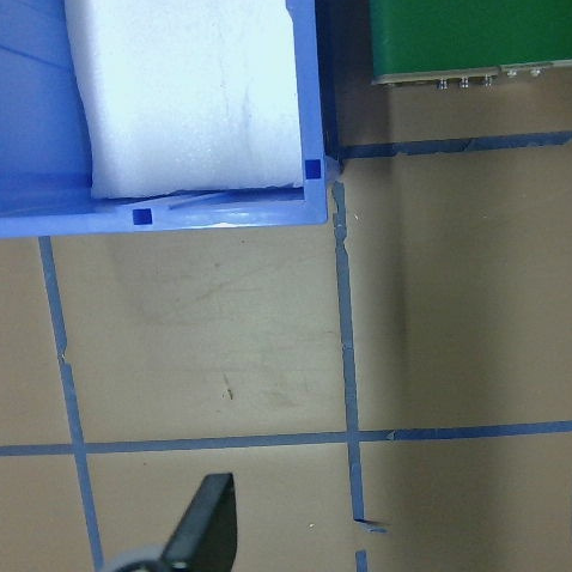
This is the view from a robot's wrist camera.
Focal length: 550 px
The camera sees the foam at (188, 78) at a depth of 39.2 centimetres.
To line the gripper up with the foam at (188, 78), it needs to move 13.4 centimetres to the left.
